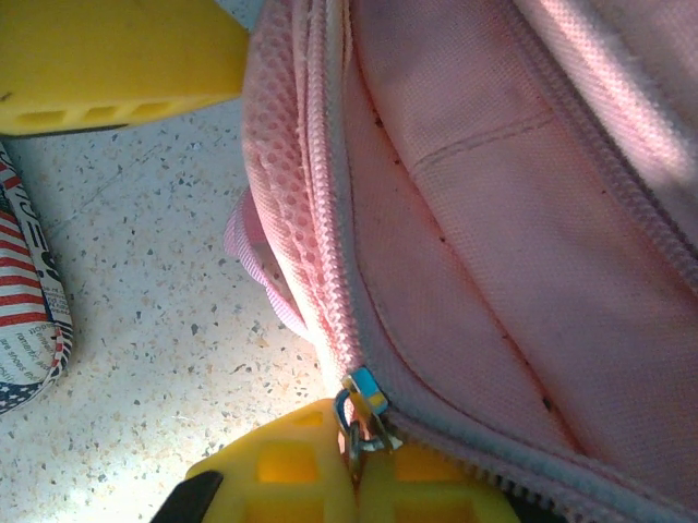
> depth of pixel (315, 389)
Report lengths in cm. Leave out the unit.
15.2
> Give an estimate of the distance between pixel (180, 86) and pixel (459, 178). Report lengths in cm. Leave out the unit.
7.2
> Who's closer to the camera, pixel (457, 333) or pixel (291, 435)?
pixel (291, 435)
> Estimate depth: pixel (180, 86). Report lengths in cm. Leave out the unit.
9.7
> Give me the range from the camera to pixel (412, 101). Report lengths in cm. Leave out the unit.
11.8
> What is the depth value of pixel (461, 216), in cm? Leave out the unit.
11.2
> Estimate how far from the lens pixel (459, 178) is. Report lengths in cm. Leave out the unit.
11.3
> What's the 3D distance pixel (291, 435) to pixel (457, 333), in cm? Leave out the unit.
4.7
